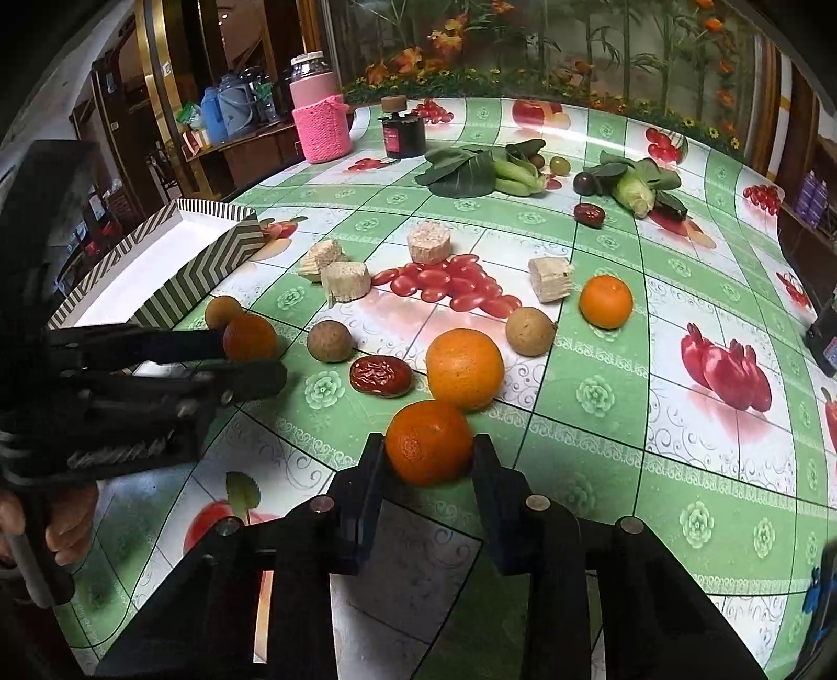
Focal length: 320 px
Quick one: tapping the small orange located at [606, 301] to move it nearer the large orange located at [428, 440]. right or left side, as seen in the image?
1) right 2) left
1)
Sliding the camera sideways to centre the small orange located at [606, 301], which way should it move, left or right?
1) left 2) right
2)
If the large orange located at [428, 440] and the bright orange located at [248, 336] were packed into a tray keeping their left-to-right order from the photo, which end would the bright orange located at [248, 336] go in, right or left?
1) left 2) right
1)
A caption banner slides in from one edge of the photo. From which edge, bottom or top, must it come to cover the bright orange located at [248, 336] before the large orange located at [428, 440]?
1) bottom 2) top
2)
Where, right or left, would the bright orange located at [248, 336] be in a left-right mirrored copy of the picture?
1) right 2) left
1)
